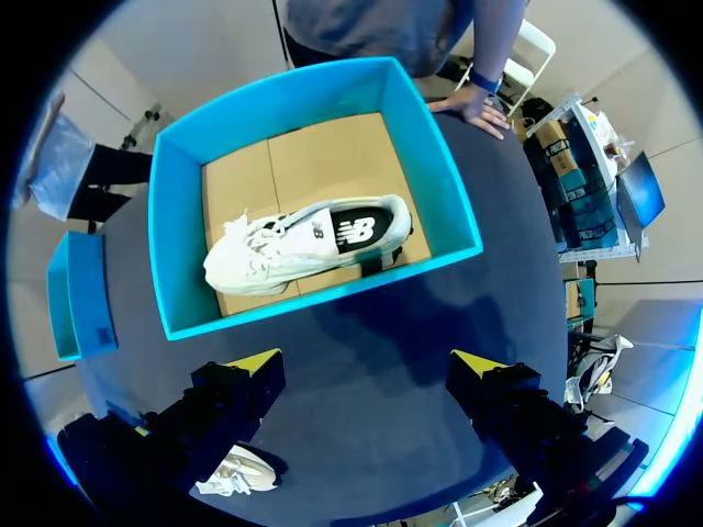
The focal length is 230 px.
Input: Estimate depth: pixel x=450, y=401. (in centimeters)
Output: 35.3
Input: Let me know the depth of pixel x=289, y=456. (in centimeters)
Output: 32.3
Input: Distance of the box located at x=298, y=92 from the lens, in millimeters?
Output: 253
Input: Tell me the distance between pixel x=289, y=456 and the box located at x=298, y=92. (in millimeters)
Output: 628
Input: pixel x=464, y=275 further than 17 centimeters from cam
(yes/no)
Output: Yes
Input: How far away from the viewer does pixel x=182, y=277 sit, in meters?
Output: 0.246
